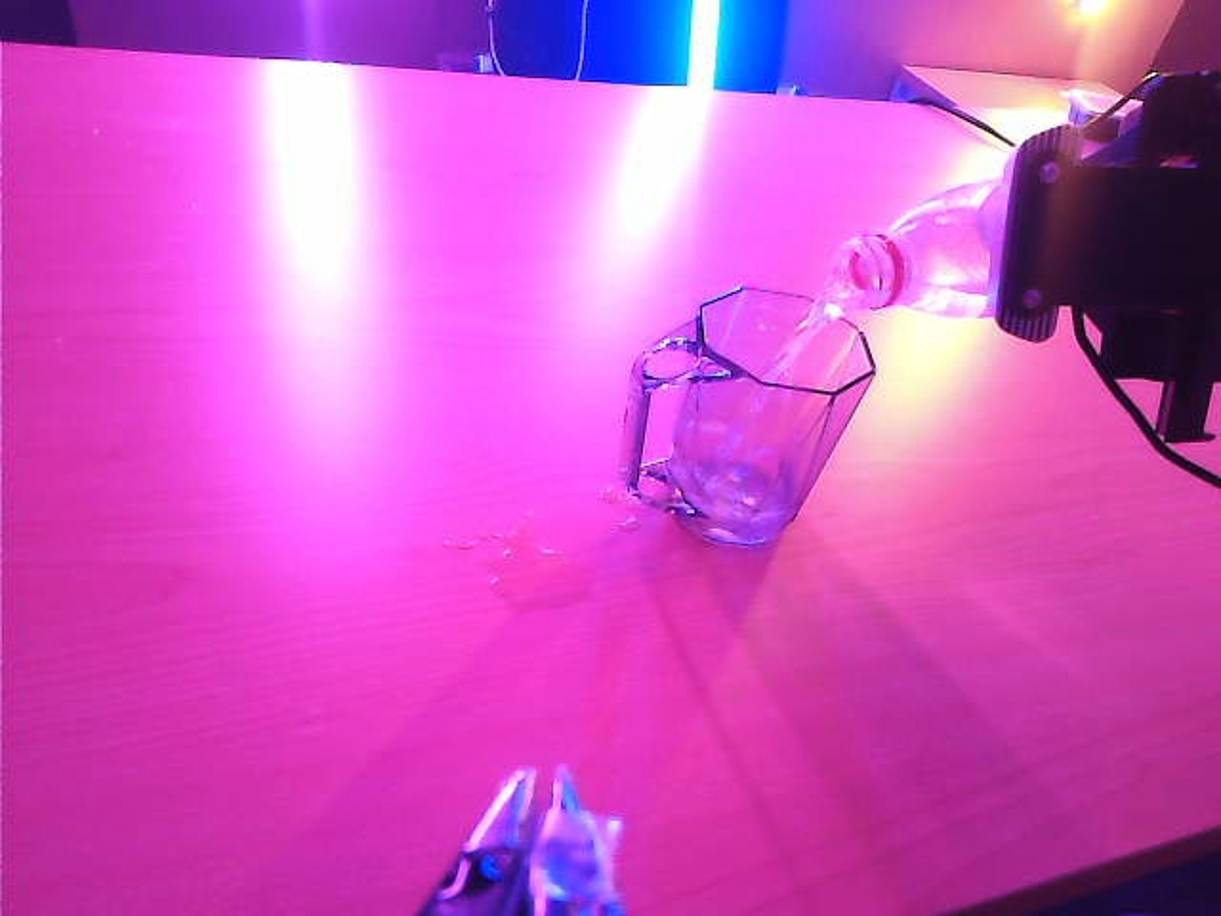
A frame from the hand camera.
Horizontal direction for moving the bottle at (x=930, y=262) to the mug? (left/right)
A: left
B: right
A
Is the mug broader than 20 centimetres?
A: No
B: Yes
A
